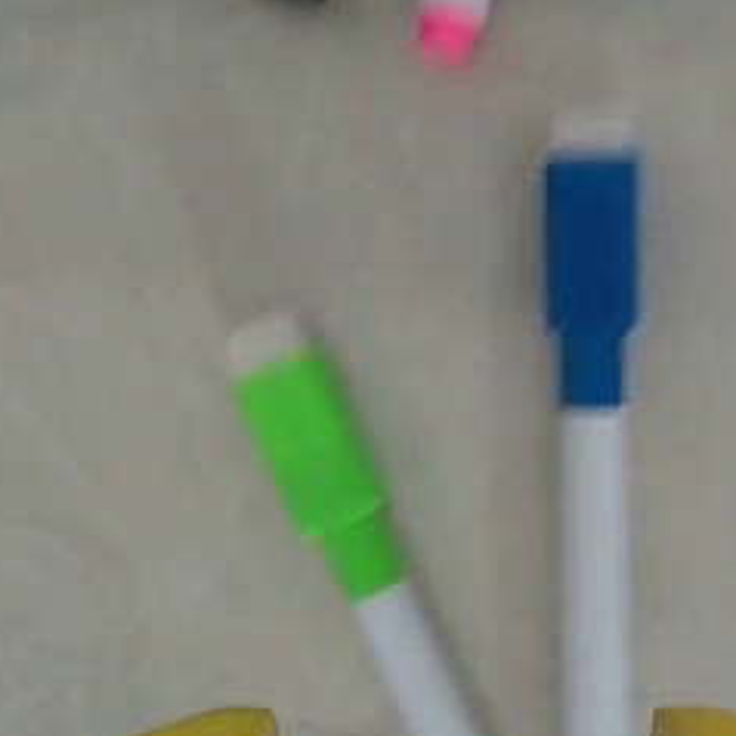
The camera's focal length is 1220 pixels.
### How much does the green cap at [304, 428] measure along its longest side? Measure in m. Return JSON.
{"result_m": 0.042}

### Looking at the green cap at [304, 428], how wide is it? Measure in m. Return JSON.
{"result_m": 0.013}

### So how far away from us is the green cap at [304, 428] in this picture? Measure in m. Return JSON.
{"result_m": 0.168}

